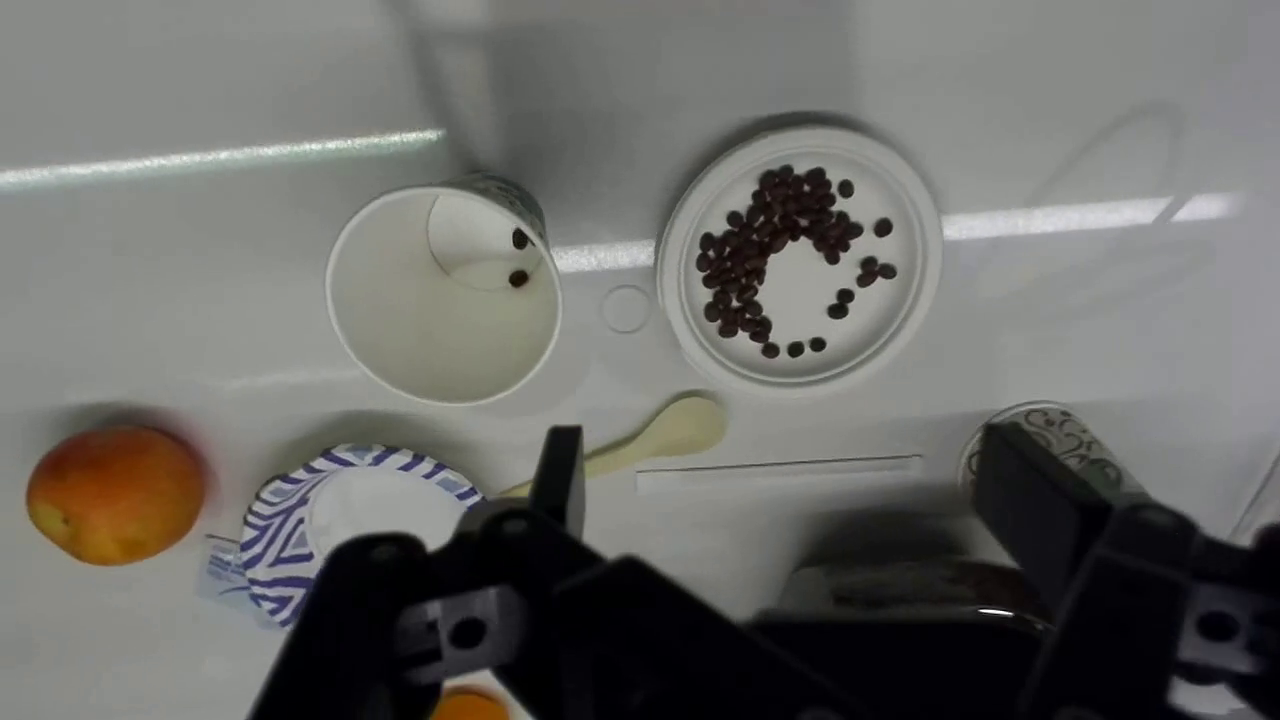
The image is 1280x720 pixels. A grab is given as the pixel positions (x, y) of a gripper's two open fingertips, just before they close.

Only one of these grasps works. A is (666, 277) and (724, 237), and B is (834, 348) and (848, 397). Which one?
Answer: B

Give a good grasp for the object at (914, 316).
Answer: [[671, 366], [723, 325]]

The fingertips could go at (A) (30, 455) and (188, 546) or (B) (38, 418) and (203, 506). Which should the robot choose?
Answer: A

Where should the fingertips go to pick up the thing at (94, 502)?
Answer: [[34, 450], [197, 534]]

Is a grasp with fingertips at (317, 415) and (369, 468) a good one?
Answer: Yes

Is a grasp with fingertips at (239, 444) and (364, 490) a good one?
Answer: Yes

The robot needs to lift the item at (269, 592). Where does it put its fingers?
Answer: [[270, 433], [345, 507]]

